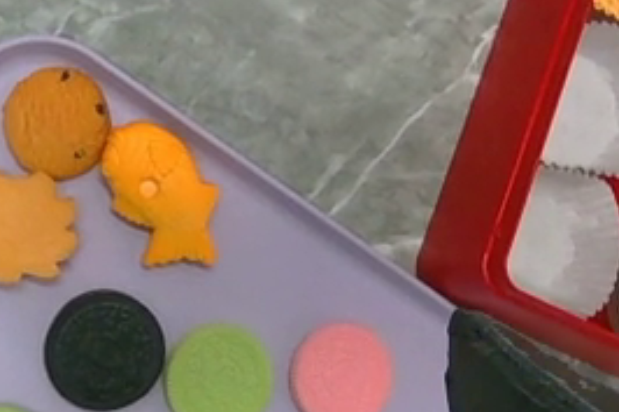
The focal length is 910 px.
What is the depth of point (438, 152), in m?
0.405
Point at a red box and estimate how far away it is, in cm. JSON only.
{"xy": [515, 108], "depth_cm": 37.2}
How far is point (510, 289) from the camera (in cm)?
34.5
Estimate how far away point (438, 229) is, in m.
0.393
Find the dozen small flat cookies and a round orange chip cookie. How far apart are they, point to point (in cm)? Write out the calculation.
Dozen small flat cookies: at (217, 380), depth ≈ 36.2 cm
Round orange chip cookie: at (54, 119), depth ≈ 34.8 cm
Offset in the image plane ≈ 11.9 cm
Depth offset = 36.2 - 34.8 = 1.4 cm
Straight-line distance = √(offset in the image plane² + depth offset²) = √(11.9² + 1.4²) = 12.0 cm
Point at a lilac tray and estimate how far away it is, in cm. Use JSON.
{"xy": [247, 264], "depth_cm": 37.4}
